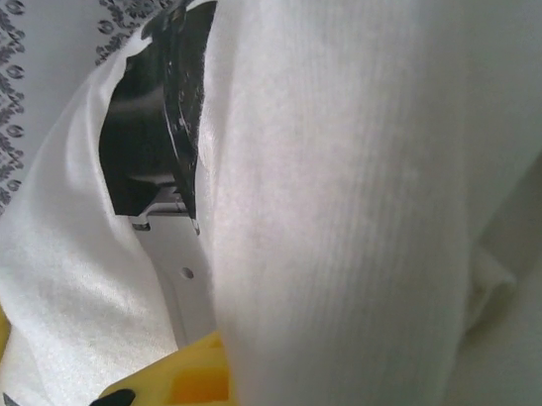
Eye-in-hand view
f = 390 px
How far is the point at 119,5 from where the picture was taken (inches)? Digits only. 15.7
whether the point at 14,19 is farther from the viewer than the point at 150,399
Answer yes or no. yes
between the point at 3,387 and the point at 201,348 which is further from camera point at 3,387
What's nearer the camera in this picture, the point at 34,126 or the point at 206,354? point at 206,354
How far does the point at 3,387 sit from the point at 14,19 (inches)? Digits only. 14.0
